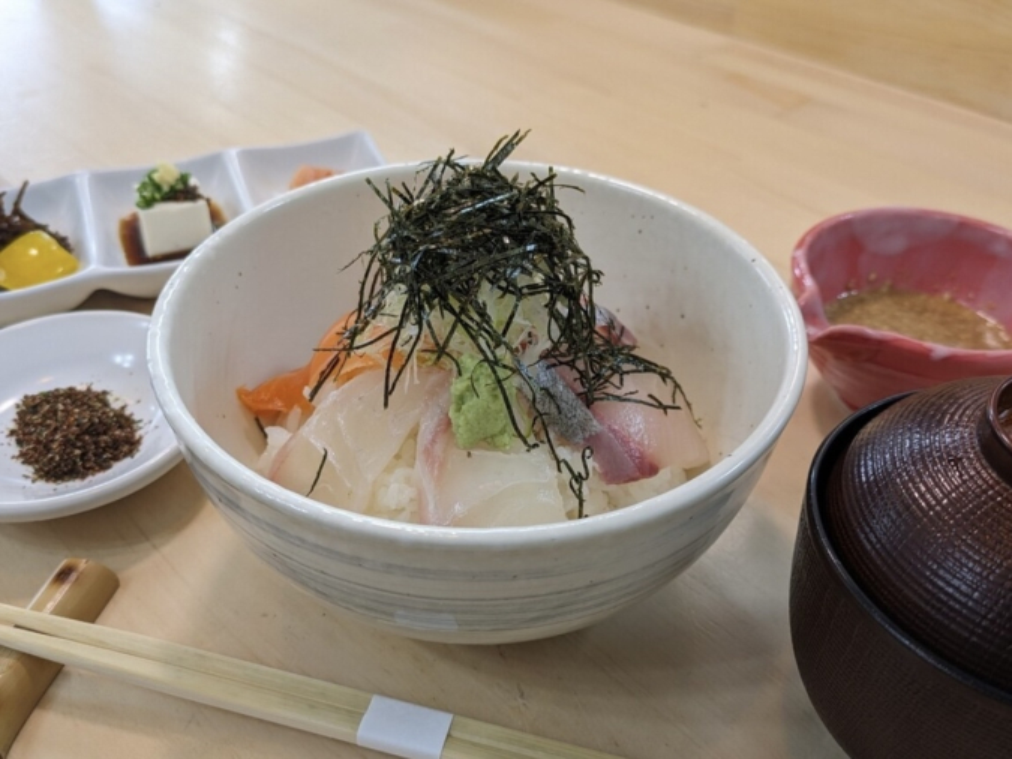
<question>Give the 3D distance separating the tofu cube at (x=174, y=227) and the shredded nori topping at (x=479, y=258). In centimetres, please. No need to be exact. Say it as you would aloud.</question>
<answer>Twenty-one centimetres</answer>
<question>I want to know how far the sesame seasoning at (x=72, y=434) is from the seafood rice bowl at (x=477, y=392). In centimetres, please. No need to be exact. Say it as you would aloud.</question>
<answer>Fourteen centimetres</answer>
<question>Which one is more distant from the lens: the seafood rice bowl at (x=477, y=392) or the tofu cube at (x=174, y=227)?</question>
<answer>The tofu cube</answer>
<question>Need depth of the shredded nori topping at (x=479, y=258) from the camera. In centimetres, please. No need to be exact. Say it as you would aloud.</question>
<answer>Twenty-nine centimetres</answer>
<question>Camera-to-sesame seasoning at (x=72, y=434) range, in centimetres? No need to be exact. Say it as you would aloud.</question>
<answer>Thirty-five centimetres</answer>
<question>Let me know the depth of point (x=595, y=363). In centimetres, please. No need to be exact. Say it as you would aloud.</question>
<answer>Thirty centimetres</answer>
